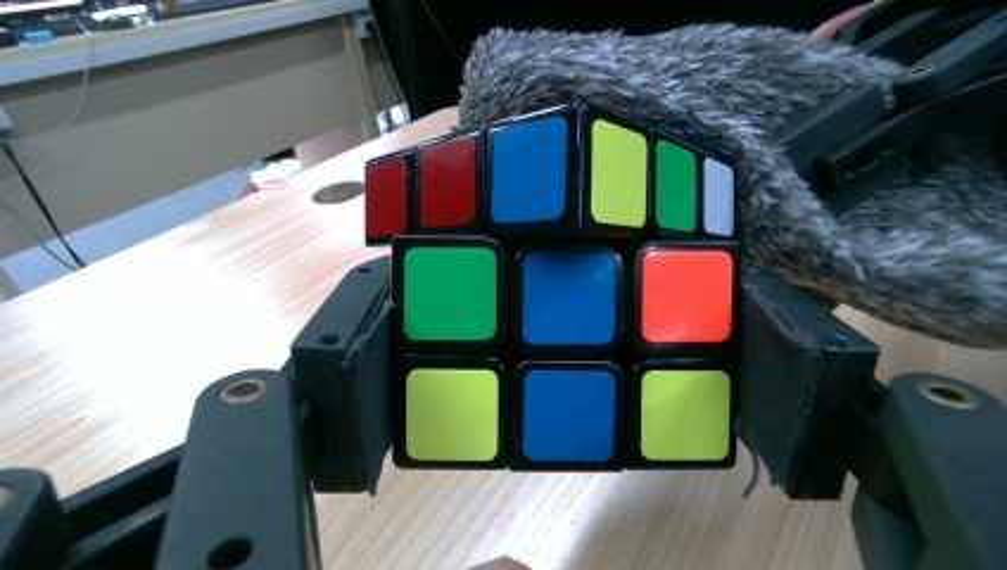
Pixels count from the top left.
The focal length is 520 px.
From the camera's view, does putting your hand on the left side of the multicoloured puzzle cube @ (549, 214) and pushing move the multicoloured puzzle cube @ (549, 214) toward the grey fluff? Answer in JSON. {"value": "yes"}
If the grey fluff is the target, which direction of camera turn would correct the aim, left or right? Answer in JSON. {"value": "right"}
To stretch a string straight from the camera to one object, which needs the longer string, the multicoloured puzzle cube @ (549, 214) or the grey fluff? Answer in JSON. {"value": "the grey fluff"}
In image coordinates where y increases downward, which object has the smaller y value: the grey fluff or the multicoloured puzzle cube @ (549, 214)? Answer in JSON. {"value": "the grey fluff"}
